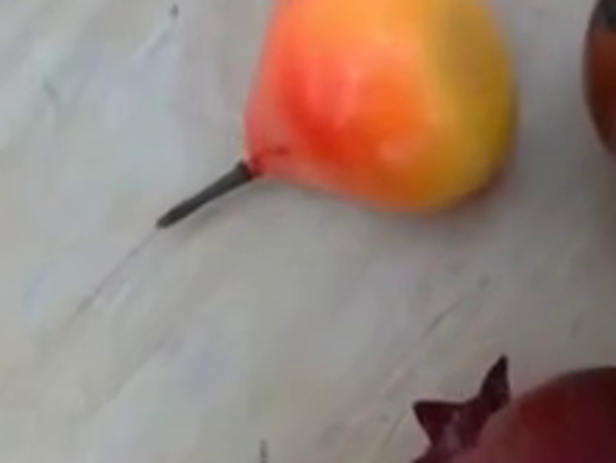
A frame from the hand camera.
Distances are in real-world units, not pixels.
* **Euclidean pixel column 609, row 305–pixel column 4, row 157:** 8.8 centimetres
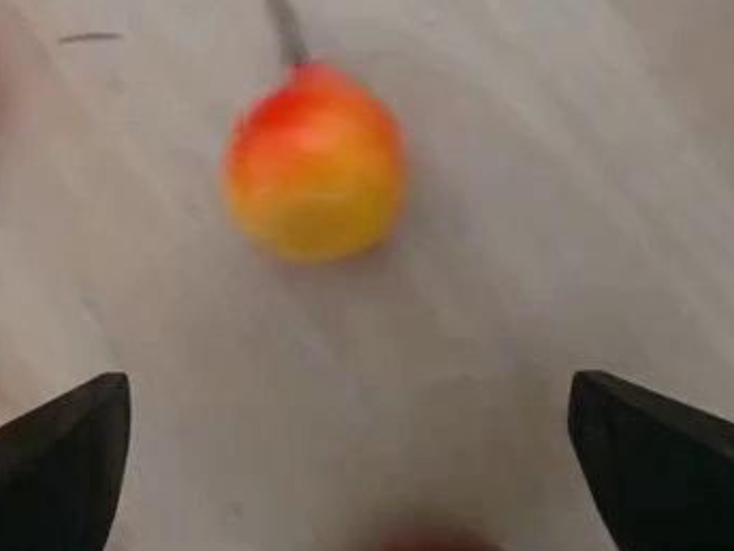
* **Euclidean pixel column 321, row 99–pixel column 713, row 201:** 7.5 centimetres
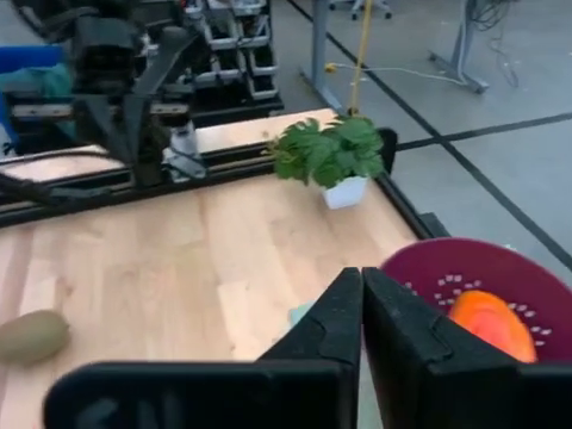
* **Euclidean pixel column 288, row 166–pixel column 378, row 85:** 243.7 centimetres
